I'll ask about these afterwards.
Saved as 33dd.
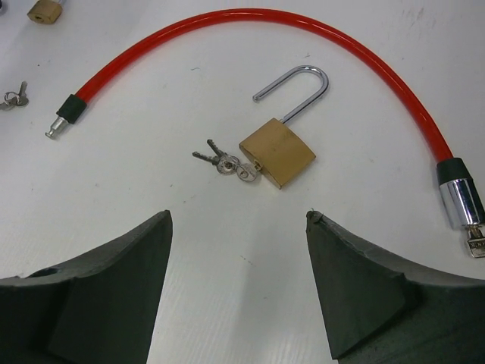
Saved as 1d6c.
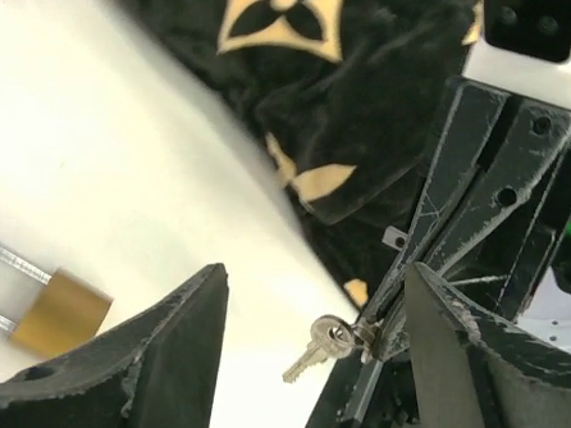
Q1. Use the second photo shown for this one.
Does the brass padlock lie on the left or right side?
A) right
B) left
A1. B)

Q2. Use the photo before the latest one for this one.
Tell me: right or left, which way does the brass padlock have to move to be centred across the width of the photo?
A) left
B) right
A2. B)

